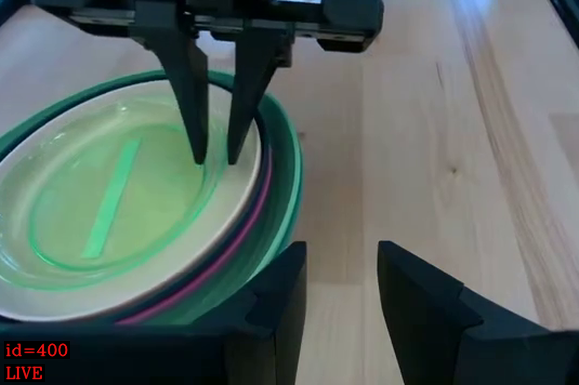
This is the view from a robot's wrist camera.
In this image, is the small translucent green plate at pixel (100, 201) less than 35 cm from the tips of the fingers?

yes

